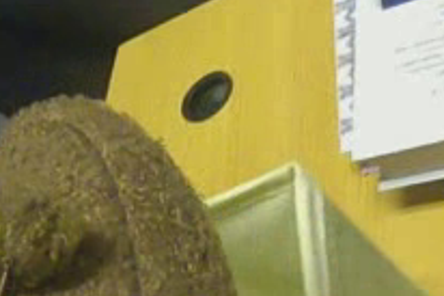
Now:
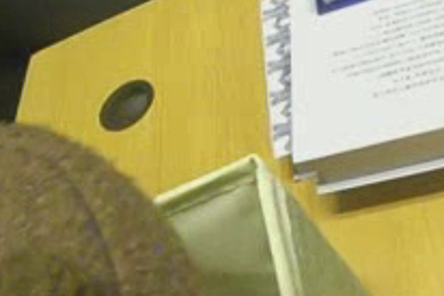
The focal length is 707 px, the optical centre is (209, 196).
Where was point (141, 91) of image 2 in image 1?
[220, 83]
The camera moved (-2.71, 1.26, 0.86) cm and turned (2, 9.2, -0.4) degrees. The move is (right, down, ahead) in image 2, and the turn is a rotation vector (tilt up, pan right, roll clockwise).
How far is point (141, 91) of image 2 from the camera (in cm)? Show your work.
In image 1: (220, 83)
Lens distortion: too large to triangulate
Estimated depth ≈ 62.4 cm
